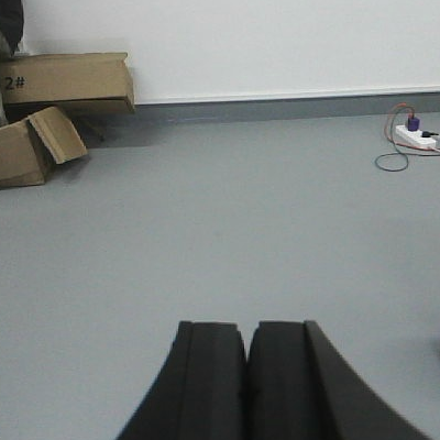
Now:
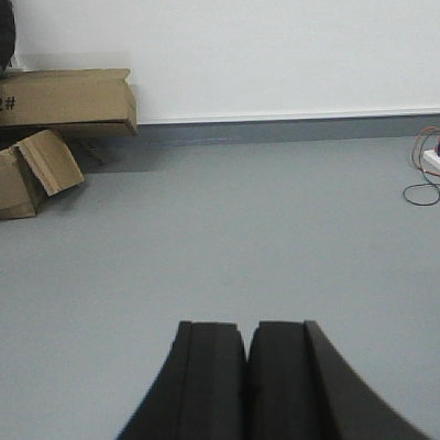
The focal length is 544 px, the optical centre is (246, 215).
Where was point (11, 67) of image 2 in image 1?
[19, 51]
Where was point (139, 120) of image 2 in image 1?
[136, 100]
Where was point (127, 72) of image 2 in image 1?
[125, 55]
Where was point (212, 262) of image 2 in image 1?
[205, 218]
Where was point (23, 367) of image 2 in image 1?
[43, 300]
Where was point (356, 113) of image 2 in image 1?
[335, 93]
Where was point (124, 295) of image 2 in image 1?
[128, 245]
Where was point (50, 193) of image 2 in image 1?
[58, 161]
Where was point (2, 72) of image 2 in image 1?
[11, 55]
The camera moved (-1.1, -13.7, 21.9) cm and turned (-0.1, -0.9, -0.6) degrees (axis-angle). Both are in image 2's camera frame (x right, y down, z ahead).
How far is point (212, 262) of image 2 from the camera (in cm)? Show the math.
In image 1: (205, 218)
Lens distortion: small
Corrected for the turn = (205, 218) rotated by (0.1, 0.9, 0.6) degrees = (214, 217)
Disparity in y = 217 - 262 = -45 px
Pixels from centre = 217 - 215 = 2 px
Depth = (focal length * move down - pixels from centre * move ahead) / disparity = (544 * (-13.7) - 2 * 21.9) / (-45) = (-7452.8 - 43.8) / (-45) = -7496.6 / (-45) = 166.6 cm
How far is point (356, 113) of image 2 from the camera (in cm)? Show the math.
In image 1: (335, 93)
Lens distortion: small
Corrected for the turn = (335, 93) rotated by (0.1, 0.9, 0.6) degrees = (345, 93)
Disparity in y = 93 - 113 = -20 px
Pixels from centre = 93 - 215 = -122 px
Depth = (focal length * move down - pixels from centre * move ahead) / disparity = (544 * (-13.7) - (-122) * 21.9) / (-20) = (-7452.8 - (-2671.8)) / (-20) = -4781 / (-20) = 239.1 cm
